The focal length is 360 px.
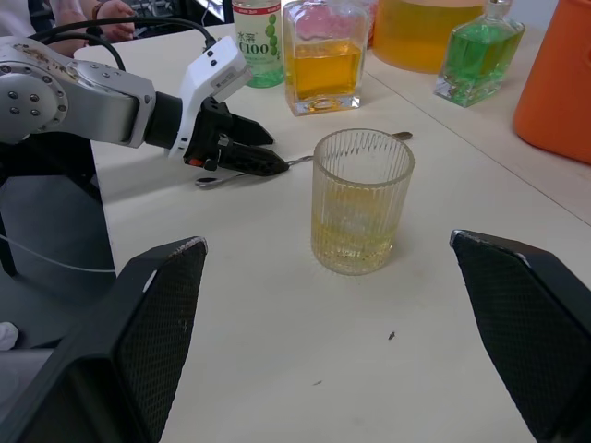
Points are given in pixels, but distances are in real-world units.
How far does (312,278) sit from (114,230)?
0.18 meters

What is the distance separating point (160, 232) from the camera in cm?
31.7

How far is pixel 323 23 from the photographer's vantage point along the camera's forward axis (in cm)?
40.5

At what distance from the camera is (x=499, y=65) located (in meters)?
0.48

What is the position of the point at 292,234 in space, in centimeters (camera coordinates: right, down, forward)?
(-0.2, 1.4, 32.0)

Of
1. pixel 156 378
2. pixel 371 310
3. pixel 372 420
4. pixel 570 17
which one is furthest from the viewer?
pixel 570 17

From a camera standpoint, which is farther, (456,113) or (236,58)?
(456,113)

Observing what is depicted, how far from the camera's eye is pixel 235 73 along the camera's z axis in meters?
0.32

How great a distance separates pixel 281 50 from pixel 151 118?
9.67 inches

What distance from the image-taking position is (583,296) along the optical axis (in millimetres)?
64

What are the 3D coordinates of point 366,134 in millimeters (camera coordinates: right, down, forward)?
(54, -64, 274)

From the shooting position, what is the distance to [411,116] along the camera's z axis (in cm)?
46.6

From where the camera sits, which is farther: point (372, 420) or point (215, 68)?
point (215, 68)

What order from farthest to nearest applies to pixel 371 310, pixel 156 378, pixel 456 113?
1. pixel 456 113
2. pixel 371 310
3. pixel 156 378

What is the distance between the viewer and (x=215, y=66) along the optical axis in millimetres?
313

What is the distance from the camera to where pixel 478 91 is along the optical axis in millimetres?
485

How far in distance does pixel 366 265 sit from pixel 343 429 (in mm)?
121

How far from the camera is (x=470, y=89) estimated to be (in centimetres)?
47.2

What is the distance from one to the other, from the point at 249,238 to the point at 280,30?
30.6 cm

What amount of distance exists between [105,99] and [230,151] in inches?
4.38

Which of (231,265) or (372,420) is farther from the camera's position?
(231,265)

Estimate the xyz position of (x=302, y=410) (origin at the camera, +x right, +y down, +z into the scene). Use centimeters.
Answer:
(0.5, 11.5, 21.6)

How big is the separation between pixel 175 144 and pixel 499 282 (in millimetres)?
302
